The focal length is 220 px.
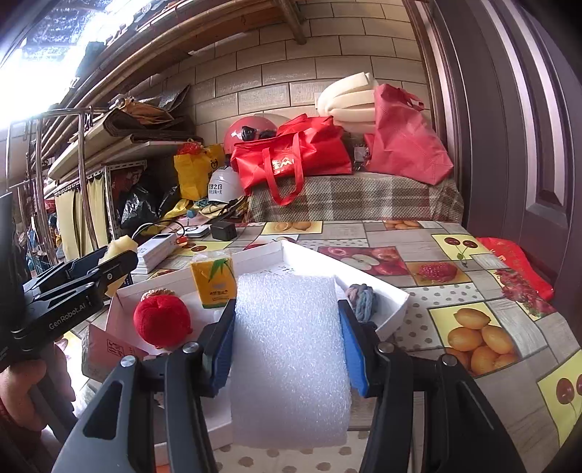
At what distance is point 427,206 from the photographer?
57.8 cm

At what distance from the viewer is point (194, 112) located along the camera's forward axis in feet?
3.370

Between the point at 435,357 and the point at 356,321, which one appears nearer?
the point at 356,321

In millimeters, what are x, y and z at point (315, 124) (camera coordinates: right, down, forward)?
(88, -401, 659)

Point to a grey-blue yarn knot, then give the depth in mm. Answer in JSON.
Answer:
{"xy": [362, 300], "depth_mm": 218}

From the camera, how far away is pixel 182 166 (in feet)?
2.776

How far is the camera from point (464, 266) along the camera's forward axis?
0.310 m

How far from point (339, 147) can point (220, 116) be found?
2.378 ft

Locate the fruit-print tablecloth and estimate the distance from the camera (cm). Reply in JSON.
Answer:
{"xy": [473, 302], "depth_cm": 22.5}

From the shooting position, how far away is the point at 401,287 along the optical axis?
293 mm

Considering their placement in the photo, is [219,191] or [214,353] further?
[219,191]

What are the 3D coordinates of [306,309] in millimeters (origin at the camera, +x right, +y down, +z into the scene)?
(8, 30, 104)

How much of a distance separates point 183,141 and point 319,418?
3.744ft

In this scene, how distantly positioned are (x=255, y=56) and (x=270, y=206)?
2.822 feet

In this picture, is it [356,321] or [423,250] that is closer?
[356,321]

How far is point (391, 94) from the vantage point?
546 mm

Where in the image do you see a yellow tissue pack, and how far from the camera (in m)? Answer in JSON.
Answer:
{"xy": [215, 284], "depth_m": 0.267}

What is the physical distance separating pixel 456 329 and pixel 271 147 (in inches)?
28.42

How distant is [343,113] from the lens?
668mm

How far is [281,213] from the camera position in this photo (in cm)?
76.6
